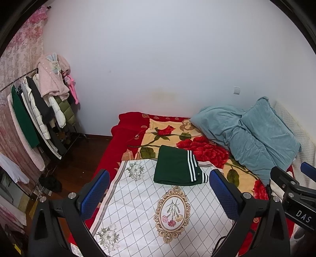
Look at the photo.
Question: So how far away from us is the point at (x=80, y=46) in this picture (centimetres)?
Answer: Approx. 90.8 centimetres.

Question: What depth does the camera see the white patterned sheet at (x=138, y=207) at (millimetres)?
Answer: Approx. 615 millimetres.

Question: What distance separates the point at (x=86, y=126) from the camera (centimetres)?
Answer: Approx. 165.2 centimetres.

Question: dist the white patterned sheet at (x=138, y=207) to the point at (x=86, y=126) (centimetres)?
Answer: Approx. 155.5 centimetres.

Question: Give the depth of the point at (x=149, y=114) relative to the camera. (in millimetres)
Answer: Approx. 1420 millimetres.

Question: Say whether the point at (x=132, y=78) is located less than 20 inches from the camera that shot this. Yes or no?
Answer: No.

